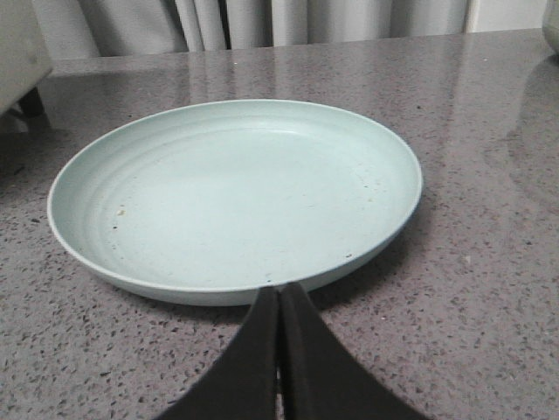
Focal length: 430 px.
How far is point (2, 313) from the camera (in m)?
0.19
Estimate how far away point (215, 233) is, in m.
0.23
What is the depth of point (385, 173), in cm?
26.0
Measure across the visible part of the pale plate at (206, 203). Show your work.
Physical size: about 18.1 cm
Edge pixels: (48, 221), (421, 184)
Size in pixels = sqrt((421 - 48)^2 + (221 - 184)^2) = 375 px
